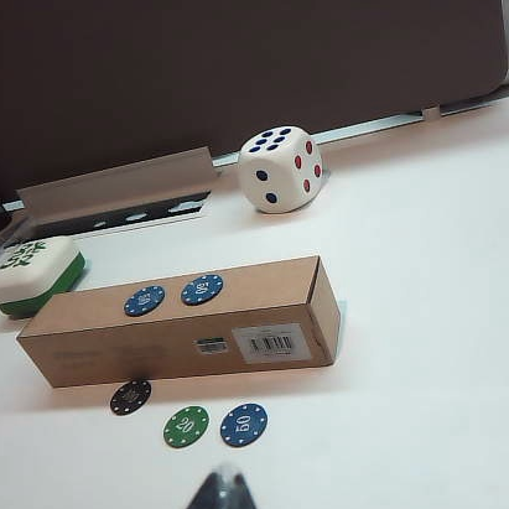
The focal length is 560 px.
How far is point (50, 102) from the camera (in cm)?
87.6
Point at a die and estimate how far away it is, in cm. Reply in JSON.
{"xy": [280, 167], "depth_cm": 66.3}
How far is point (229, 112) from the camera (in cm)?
82.8
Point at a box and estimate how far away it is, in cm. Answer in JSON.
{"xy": [273, 318], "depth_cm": 44.7}
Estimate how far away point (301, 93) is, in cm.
79.0
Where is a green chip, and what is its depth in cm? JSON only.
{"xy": [187, 425], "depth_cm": 46.1}
